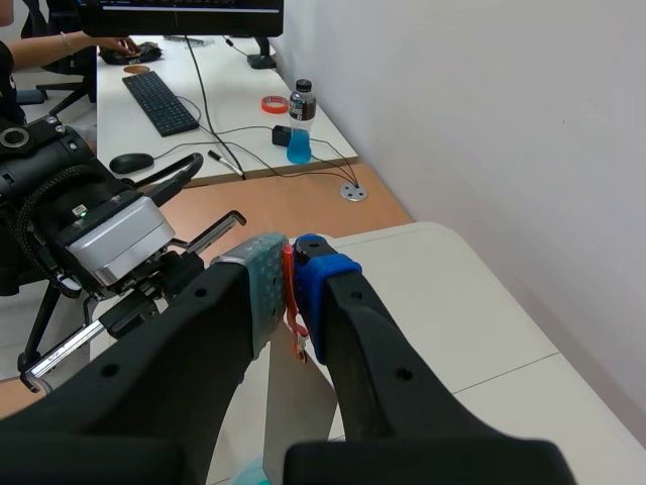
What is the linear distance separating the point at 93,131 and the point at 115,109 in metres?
0.123

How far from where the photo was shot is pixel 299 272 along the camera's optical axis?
0.117 metres

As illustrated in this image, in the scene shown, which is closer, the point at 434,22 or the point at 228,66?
the point at 434,22

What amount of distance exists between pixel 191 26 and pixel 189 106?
244 millimetres

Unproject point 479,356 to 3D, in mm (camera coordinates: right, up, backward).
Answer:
(188, -144, -490)

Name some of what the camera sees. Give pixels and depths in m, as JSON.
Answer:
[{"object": "handle", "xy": [290, 294], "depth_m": 0.126}]

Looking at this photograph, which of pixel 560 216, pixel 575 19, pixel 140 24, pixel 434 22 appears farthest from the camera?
pixel 140 24

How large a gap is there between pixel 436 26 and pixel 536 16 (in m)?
0.238

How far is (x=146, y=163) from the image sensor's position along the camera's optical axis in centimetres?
101.1

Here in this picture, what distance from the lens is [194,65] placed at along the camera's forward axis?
1.466 m

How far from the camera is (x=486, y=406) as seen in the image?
444 mm

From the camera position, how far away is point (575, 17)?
53.8cm

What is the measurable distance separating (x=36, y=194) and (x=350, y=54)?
102.9 centimetres

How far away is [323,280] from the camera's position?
0.101m

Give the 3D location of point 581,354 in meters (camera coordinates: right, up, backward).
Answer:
(0.408, -0.183, -0.629)

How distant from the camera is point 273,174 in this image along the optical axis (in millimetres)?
1073

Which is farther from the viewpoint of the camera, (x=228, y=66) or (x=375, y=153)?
(x=228, y=66)

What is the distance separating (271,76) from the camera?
1478 millimetres
